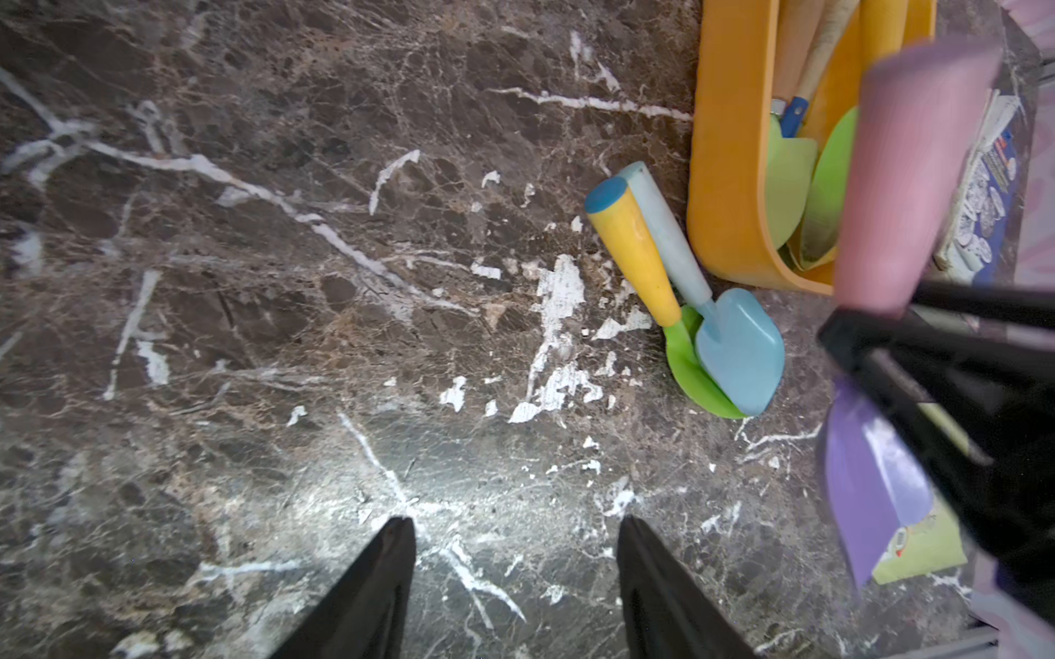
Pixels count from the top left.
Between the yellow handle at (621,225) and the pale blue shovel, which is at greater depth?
the pale blue shovel
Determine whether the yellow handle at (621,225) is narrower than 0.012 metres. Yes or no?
no
